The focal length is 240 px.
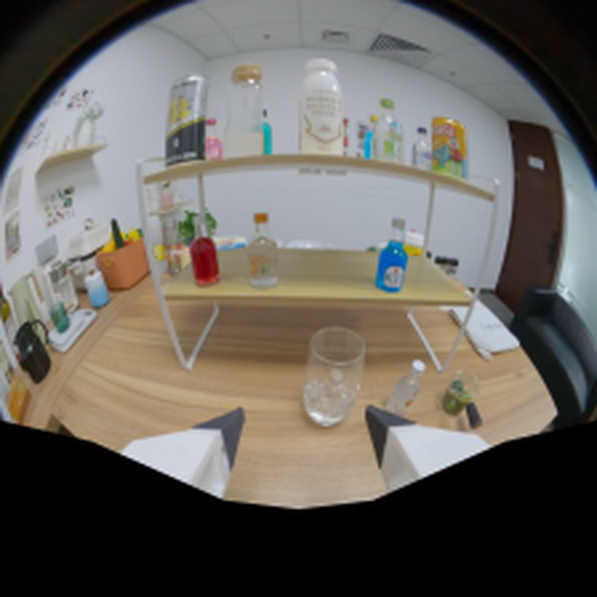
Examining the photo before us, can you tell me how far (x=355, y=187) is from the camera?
1.832 meters

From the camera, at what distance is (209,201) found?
75.57 inches

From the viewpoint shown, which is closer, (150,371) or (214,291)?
(214,291)

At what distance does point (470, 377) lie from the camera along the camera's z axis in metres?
0.284

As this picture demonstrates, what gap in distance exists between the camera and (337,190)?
1854 mm

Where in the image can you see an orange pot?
[123, 262]

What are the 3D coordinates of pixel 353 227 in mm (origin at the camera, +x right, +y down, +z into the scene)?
(498, -662, 2023)

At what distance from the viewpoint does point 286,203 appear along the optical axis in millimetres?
1932

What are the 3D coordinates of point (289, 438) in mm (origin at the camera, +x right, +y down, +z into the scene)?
(-13, 188, 276)

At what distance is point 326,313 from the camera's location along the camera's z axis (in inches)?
21.53

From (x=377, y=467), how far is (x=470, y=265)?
2.748 m

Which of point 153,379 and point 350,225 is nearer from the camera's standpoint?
point 153,379

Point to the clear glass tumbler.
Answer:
(334, 374)

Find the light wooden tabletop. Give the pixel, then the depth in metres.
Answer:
(174, 387), 0.336 metres

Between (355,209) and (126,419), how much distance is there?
6.908 feet

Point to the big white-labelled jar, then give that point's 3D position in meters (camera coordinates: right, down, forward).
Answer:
[318, 110], at (0.022, -0.209, 0.191)

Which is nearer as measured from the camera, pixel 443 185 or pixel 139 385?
pixel 443 185

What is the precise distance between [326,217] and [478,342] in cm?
179.6

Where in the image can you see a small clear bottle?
(409, 387)

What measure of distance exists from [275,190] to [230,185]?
1.371 feet

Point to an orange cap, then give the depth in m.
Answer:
(262, 217), 0.273 m

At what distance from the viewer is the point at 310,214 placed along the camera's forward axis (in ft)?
6.486

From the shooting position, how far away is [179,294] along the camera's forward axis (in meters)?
0.295
